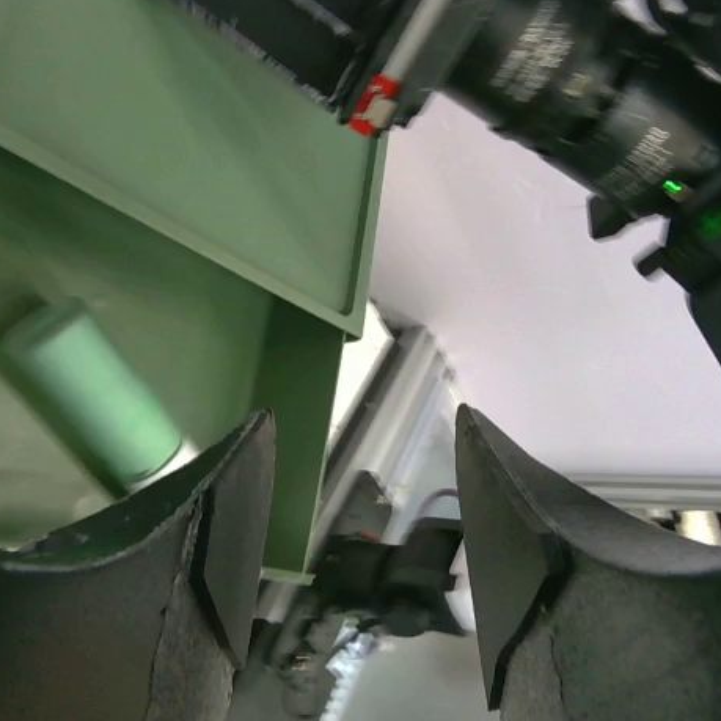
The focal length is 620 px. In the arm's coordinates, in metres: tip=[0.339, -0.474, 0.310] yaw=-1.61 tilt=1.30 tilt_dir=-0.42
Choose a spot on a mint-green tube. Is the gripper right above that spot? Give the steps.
Mint-green tube: pixel (58, 344)
Going straight down, the gripper lands at: (65, 447)
Offset right in the image ≈ -0.017 m
Offset up in the image ≈ 0.033 m
Image right, in the arm's axes = (cos(yaw), sin(yaw)) = (cos(-1.61), sin(-1.61)) = (-0.039, -0.999)
Image up, in the arm's axes = (-sin(yaw), cos(yaw)) = (0.999, -0.039)
Move = offset right × image right + offset up × image up = -0.017 × (-0.039, -0.999) + 0.033 × (0.999, -0.039) = (0.034, 0.016) m
Goal = tip + move = (0.339, -0.474) + (0.034, 0.016) = (0.373, -0.458) m
Distance to move = √(0.034² + 0.016²) = 0.038 m
Lined up (within 0.02 m)? 0.038 ≥ 0.02, so no
